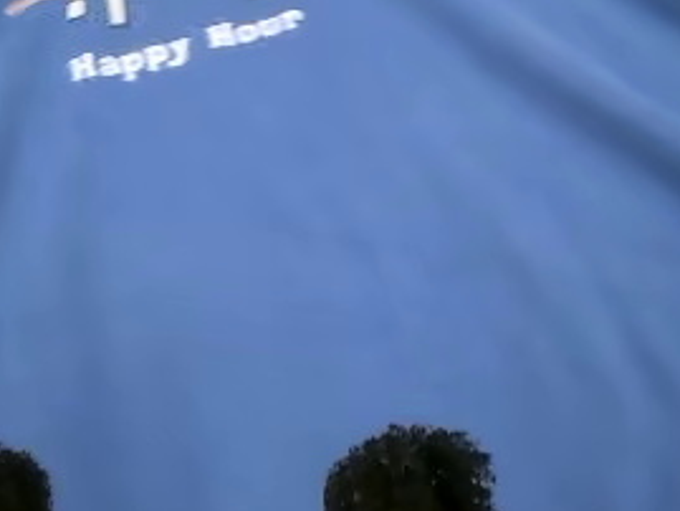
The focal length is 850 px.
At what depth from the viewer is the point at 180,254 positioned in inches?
9.64

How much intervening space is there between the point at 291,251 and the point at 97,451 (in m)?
0.07

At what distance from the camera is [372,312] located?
240 millimetres

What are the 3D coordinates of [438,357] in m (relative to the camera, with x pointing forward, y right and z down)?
(0.235, 0.026, 0.027)

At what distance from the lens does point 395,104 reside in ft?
0.88

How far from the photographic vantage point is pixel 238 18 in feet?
0.92

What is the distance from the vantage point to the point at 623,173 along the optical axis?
0.25 m

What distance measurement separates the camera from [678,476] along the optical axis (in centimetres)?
22.3

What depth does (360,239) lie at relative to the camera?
0.25 meters

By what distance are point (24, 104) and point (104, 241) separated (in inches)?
2.30

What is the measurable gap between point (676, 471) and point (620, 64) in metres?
0.12

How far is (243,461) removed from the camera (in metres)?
0.22

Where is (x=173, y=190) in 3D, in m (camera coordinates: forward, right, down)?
(0.253, -0.050, -0.019)

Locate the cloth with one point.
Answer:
[552, 208]

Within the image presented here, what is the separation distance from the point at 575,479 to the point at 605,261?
59 mm
